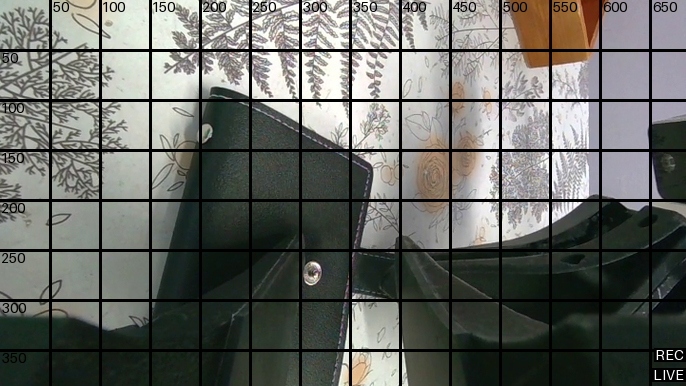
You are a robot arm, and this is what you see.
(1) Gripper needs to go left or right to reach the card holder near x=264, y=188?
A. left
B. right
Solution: A
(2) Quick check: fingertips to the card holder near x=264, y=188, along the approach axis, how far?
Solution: 0.4 inches.
